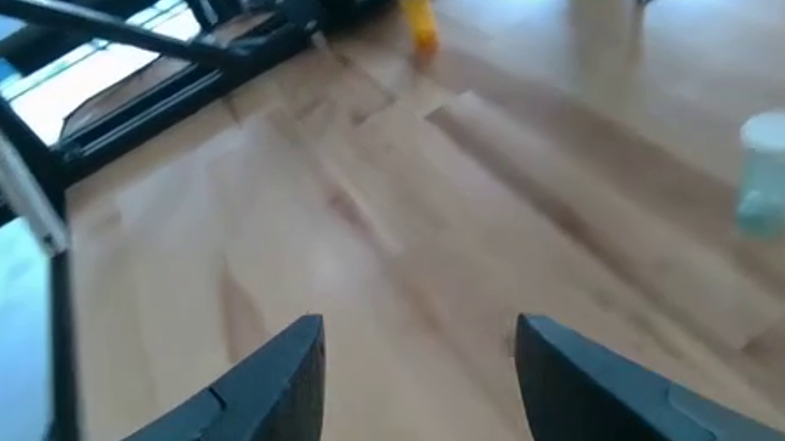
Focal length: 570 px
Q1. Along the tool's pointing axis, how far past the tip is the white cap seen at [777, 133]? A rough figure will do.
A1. About 16 centimeters.

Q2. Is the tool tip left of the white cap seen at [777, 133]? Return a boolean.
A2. True

